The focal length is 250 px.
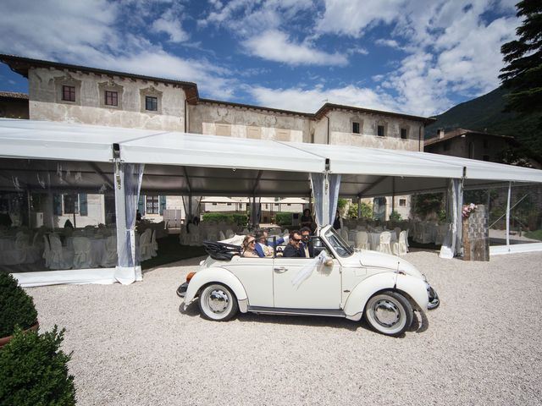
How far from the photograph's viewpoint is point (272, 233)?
23.3 feet

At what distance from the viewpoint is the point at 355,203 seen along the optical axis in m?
24.1

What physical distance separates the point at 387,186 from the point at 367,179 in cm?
161

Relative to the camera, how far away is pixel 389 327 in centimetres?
362

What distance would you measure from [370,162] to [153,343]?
22.0ft

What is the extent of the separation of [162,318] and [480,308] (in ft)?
18.1

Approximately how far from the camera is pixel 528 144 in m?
26.0

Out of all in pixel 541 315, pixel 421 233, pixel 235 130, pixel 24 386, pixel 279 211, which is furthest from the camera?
pixel 279 211

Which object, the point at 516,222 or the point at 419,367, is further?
the point at 516,222

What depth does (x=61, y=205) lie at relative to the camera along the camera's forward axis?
36.0 feet

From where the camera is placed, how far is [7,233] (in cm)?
756

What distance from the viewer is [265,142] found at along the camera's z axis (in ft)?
36.7

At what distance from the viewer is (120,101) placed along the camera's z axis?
1745 cm

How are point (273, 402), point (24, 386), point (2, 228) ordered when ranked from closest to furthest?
point (24, 386) → point (273, 402) → point (2, 228)

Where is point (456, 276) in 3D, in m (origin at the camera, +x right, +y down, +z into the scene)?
(4.65, 1.84, 6.40)

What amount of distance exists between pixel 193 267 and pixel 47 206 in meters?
6.76

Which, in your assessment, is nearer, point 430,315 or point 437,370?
point 437,370

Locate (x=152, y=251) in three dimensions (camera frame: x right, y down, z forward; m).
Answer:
(-4.11, 1.68, 8.80)

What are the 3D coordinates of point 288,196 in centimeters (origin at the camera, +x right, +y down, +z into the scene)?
(110, -40, 1611)

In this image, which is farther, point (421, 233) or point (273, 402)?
point (421, 233)

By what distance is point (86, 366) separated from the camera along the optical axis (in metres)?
2.93

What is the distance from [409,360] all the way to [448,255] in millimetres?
6766

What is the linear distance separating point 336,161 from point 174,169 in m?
6.84
